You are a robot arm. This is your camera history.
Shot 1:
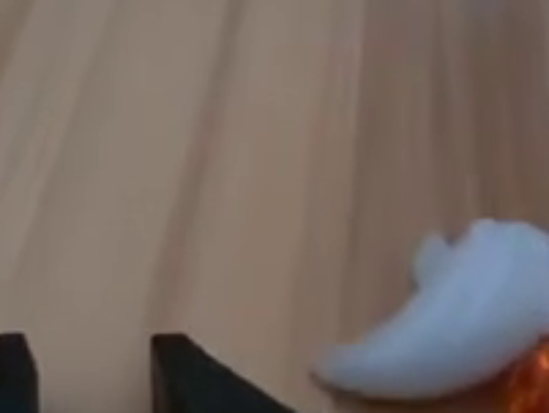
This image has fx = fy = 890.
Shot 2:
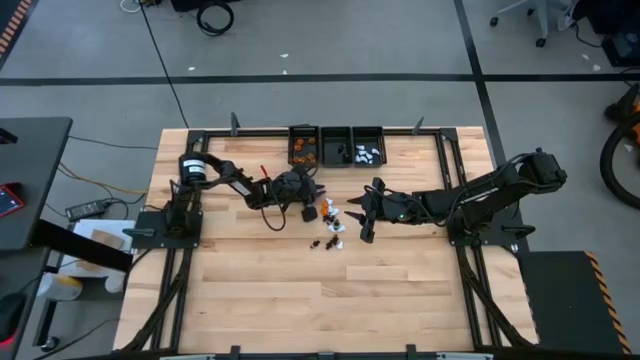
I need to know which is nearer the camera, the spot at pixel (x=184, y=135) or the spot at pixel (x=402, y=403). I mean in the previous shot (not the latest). The spot at pixel (x=402, y=403).
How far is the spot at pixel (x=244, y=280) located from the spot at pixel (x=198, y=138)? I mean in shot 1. 1.0 inches.
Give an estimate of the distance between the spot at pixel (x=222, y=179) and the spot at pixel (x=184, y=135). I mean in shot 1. 0.4 inches.
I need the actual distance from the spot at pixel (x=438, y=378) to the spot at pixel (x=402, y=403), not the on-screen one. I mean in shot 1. 0.2 inches.
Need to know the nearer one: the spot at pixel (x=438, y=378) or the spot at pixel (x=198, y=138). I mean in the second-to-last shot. The spot at pixel (x=438, y=378).
